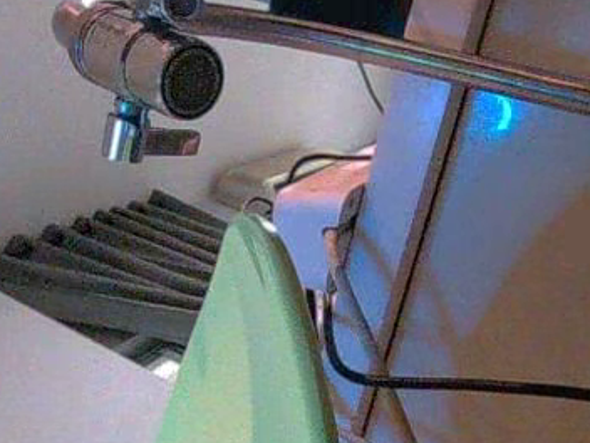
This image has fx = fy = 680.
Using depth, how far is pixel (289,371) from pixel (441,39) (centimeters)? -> Roughly 38.8 cm in a straight line.
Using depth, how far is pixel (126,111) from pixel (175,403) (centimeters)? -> Roughly 21.1 cm in a straight line.
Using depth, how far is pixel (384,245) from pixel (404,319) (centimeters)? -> Roughly 5.9 cm in a straight line.
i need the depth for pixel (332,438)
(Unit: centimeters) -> Roughly 8.7 cm.
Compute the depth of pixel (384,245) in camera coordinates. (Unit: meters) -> Its depth is about 0.482 m.
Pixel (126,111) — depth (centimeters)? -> Depth: 37.0 cm.
